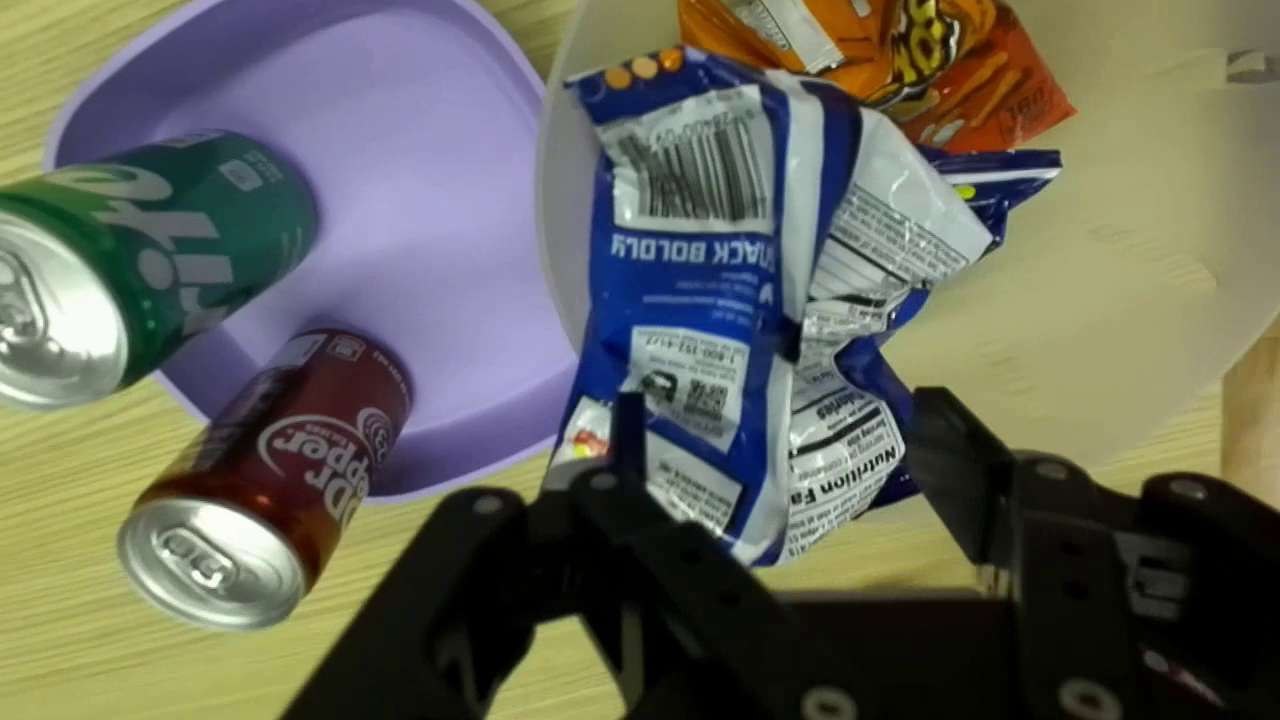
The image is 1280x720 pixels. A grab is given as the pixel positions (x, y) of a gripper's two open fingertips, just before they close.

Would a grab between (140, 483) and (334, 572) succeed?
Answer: Yes

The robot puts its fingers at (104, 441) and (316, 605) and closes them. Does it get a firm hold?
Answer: Yes

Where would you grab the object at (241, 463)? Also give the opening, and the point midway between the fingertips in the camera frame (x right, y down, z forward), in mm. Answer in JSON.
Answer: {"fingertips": [[145, 437], [367, 554]], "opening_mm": 78, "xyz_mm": [-127, 48, 241]}

